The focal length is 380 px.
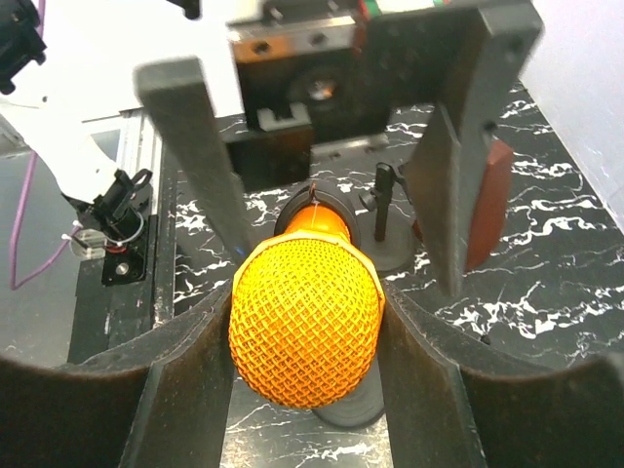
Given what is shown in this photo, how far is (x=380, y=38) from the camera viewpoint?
132 millimetres

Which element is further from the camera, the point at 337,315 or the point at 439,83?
the point at 439,83

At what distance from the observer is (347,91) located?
0.155 metres

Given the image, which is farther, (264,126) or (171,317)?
(171,317)

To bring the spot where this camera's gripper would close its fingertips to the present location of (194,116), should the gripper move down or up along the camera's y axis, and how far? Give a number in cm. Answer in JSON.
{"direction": "up", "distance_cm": 5.9}

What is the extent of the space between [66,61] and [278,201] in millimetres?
480

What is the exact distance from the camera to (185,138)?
0.130 meters

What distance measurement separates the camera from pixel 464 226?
0.563 ft

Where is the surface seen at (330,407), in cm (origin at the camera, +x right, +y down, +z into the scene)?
(2.3, 21.9, 49.4)

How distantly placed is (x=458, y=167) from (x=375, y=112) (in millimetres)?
43

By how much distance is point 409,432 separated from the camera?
94mm

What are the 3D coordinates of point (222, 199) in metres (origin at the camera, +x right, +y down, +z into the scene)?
(-0.035, -0.015, 0.147)

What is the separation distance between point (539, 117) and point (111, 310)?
831mm

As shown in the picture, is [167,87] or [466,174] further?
[466,174]

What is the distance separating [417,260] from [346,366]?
1.697ft

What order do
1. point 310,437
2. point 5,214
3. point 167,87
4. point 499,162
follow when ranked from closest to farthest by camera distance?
point 167,87, point 499,162, point 310,437, point 5,214

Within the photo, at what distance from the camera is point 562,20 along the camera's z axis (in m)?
0.654

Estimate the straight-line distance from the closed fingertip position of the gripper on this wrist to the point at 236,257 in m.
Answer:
0.035

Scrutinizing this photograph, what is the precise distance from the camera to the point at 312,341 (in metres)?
0.094

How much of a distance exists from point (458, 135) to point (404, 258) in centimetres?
44.1

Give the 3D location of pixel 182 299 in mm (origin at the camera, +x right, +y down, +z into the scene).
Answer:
(-200, 95, 588)

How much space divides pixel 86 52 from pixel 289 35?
749 millimetres

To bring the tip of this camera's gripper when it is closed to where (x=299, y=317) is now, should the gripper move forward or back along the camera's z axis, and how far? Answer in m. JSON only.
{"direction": "back", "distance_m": 0.055}

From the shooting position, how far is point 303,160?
0.189m

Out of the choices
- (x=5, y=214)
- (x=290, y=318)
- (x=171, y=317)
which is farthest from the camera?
(x=5, y=214)

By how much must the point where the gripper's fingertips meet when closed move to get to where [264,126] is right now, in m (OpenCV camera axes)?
(-0.019, -0.067, 0.013)

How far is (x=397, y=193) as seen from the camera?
658mm
